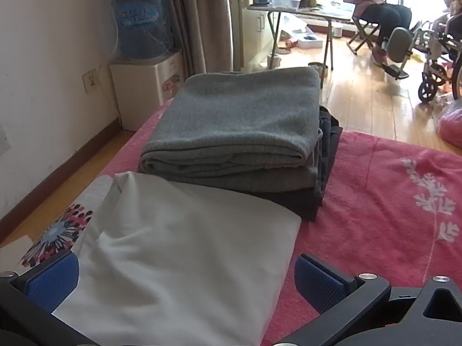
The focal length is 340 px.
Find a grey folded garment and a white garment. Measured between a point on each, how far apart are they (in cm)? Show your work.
Grey folded garment: at (239, 123), depth ~ 39.2 cm
White garment: at (185, 262), depth ~ 28.4 cm
Difference across the image ~ 15.1 cm
Depth difference = 39.2 - 28.4 = 10.8 cm
Distance = sqrt(difference across the image**2 + depth difference**2) = sqrt(15.1**2 + 10.8**2) = 18.6 cm
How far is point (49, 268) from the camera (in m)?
0.107
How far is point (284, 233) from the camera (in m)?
0.328
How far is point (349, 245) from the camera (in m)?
0.346
